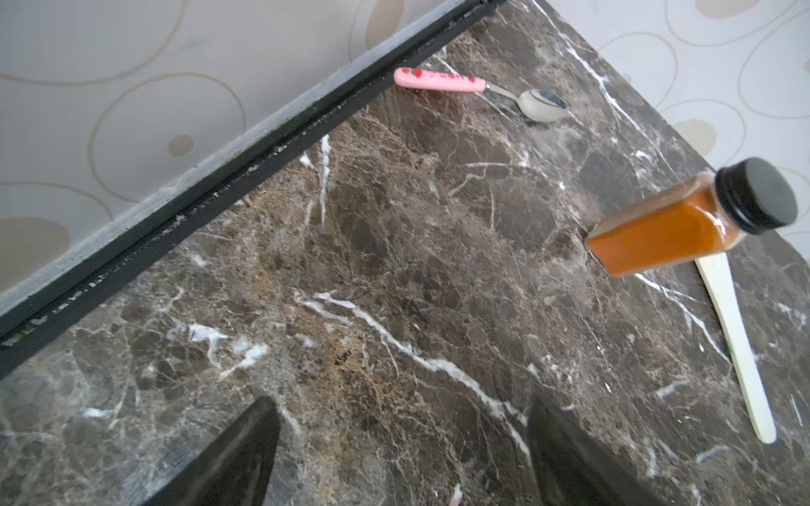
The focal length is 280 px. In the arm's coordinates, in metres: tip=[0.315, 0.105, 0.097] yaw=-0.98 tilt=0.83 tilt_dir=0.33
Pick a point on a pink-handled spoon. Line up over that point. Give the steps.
Pink-handled spoon: at (544, 108)
Where the gripper would land: (361, 385)
Offset right in the image ≈ 0.169 m
Offset up in the image ≈ 0.236 m
Image right, in the arm's axes = (cos(yaw), sin(yaw)) = (cos(-0.98), sin(-0.98)) = (0.557, -0.830)
Image up, in the arm's axes = (-sin(yaw), cos(yaw)) = (0.830, 0.557)
Move = offset right × image right + offset up × image up = 0.169 × (0.557, -0.830) + 0.236 × (0.830, 0.557) = (0.290, -0.009) m
New position = tip + move = (0.315, 0.105) + (0.290, -0.009) = (0.605, 0.096) m
Length of the move = √(0.290² + (-0.009)²) = 0.290 m
Lined up before moving (within 0.02 m)? 0.290 ≥ 0.02, so no
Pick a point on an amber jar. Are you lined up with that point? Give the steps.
Amber jar: at (696, 220)
Where the gripper would land: (361, 385)
Offset right in the image ≈ 0.199 m
Offset up in the image ≈ 0.094 m
Image right, in the arm's axes = (cos(yaw), sin(yaw)) = (cos(-0.98), sin(-0.98)) = (0.557, -0.830)
Image up, in the arm's axes = (-sin(yaw), cos(yaw)) = (0.830, 0.557)
Move = offset right × image right + offset up × image up = 0.199 × (0.557, -0.830) + 0.094 × (0.830, 0.557) = (0.189, -0.113) m
New position = tip + move = (0.315, 0.105) + (0.189, -0.113) = (0.504, -0.008) m
Length of the move = √(0.189² + (-0.113)²) = 0.220 m
Lined up (within 0.02 m)? 0.220 ≥ 0.02, so no
